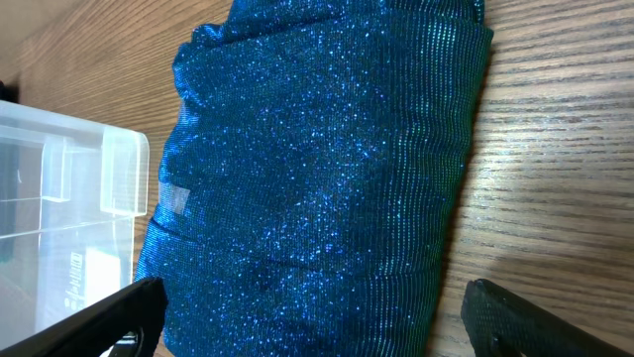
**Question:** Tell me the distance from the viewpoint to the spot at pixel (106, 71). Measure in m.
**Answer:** around 0.340 m

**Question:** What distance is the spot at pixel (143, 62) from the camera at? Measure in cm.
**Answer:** around 29.7 cm

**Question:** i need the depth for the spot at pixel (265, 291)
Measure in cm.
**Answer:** around 12.6 cm

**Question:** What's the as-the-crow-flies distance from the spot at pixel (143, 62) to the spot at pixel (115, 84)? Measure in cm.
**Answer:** around 5.5 cm

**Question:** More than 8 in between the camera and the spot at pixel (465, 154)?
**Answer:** no

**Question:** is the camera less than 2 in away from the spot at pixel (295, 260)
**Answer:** no

